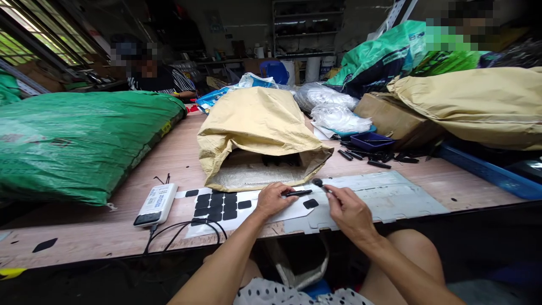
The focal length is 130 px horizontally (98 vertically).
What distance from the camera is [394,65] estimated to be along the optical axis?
0.589 metres

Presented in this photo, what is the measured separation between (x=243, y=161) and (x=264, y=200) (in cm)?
24.3

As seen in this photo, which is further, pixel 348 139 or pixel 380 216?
pixel 348 139

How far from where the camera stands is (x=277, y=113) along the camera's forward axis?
1.673 ft

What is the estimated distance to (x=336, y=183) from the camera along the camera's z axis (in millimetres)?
431

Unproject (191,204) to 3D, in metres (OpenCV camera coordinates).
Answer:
(-0.247, 0.214, 0.401)

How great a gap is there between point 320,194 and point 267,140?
273 mm

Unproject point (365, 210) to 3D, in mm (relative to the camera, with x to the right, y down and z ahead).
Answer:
(186, 156, 263)

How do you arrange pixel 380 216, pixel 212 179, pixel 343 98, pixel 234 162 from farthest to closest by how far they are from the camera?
pixel 343 98
pixel 234 162
pixel 212 179
pixel 380 216

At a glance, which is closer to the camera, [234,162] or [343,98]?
[234,162]

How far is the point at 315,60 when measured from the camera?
3.143 m

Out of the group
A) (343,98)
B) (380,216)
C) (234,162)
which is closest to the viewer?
(380,216)

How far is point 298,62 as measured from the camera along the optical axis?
3182 millimetres

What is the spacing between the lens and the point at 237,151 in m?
0.573

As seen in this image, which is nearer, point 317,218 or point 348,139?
point 317,218

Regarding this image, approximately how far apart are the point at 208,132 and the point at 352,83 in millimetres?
775

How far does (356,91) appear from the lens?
0.703 metres

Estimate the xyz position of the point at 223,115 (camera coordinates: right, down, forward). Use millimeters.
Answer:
(-188, -185, 504)

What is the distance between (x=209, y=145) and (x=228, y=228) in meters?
0.320

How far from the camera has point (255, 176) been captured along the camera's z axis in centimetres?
47.0

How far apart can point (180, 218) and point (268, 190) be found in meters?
0.274

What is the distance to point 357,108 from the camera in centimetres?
70.6

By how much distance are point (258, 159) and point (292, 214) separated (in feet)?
0.922
